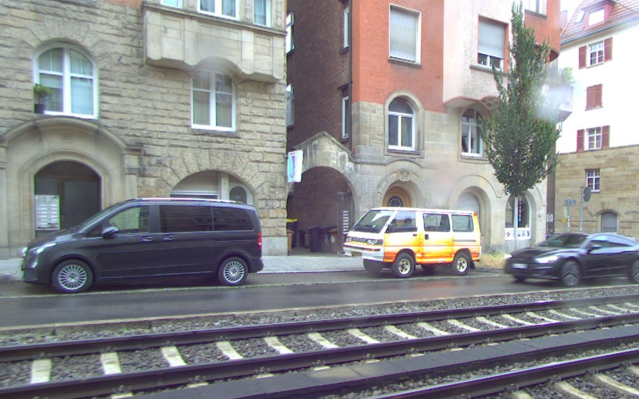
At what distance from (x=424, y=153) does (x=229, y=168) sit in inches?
323

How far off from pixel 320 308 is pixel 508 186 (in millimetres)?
11874

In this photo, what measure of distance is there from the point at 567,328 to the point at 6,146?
13904mm

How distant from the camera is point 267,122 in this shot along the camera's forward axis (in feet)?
54.9

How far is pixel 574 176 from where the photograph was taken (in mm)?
39034

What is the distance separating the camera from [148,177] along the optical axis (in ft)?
49.0

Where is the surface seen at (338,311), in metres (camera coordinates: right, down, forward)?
(0.33, 1.79, 7.89)

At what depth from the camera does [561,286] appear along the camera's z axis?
10.7m

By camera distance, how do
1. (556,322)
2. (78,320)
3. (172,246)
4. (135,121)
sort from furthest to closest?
(135,121)
(172,246)
(78,320)
(556,322)

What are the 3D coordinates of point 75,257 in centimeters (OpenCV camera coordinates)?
(-480, 111, 987)

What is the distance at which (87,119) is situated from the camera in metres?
13.9

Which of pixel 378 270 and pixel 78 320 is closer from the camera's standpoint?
pixel 78 320

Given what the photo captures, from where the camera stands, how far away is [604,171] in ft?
121

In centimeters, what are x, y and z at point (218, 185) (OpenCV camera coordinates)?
(-328, -43, 1617)

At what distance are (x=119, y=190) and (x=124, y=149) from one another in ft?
3.83

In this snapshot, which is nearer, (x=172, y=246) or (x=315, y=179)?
(x=172, y=246)

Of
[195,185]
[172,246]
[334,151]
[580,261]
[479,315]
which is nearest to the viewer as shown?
[479,315]

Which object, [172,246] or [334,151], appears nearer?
[172,246]

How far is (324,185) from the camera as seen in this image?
20627mm

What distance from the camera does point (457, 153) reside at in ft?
67.7

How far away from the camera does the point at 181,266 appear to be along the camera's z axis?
10.7m

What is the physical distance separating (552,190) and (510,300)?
36.0 metres

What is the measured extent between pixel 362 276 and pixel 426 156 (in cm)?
842
